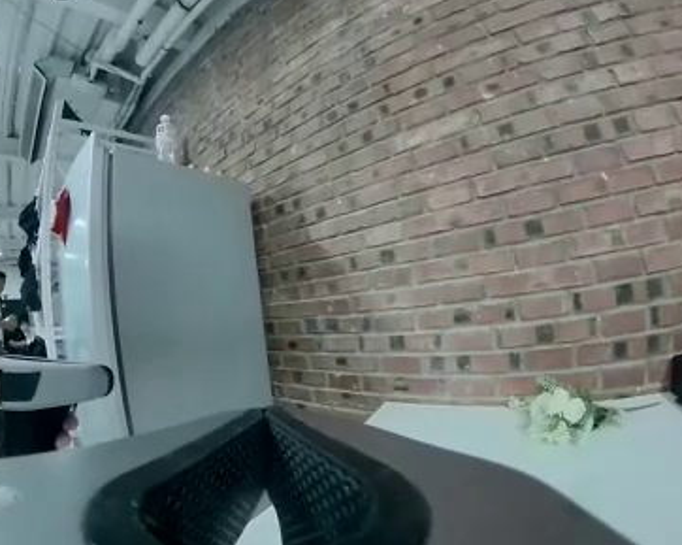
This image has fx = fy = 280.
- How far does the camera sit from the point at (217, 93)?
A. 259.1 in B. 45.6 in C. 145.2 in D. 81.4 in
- B
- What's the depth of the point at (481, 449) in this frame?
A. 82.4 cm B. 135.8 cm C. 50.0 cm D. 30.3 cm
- C
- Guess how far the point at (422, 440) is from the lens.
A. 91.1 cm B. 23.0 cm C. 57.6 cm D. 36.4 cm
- C
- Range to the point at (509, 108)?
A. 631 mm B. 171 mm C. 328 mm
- A
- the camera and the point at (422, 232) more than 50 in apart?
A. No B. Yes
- A
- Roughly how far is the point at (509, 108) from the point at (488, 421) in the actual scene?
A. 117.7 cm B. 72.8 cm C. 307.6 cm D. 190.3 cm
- B
